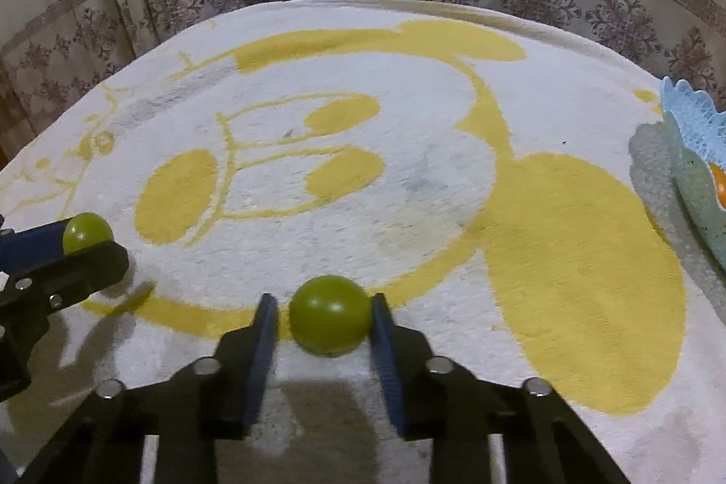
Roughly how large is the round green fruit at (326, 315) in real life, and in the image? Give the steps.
True size: about 2.9 cm
Endpoints: (289, 315), (371, 315)
Apparent size = 371 - 289 = 82 px
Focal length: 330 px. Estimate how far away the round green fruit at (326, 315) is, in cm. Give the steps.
Depth = focal length * true size / apparent size = 330 * 2.9 / 82 = 11.7 cm
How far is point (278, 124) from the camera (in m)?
0.221
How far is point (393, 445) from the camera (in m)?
0.094
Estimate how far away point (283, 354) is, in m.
0.123
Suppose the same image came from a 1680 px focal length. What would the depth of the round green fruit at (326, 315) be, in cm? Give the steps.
Depth = focal length * true size / apparent size = 1680 * 2.9 / 82 = 59.4 cm
